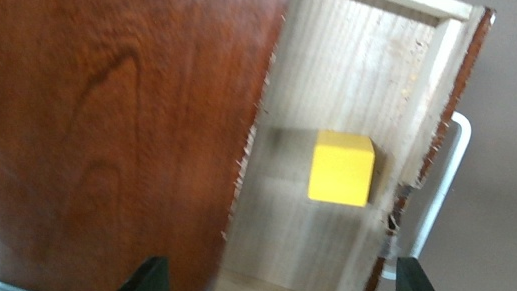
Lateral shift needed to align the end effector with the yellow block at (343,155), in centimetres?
right by 3.9 centimetres
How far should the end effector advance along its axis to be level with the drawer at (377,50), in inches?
7.4 inches
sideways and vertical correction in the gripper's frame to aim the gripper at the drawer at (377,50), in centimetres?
right by 7.1 centimetres / up by 11.1 centimetres
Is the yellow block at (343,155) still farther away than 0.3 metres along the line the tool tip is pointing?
no
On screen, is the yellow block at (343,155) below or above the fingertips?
above
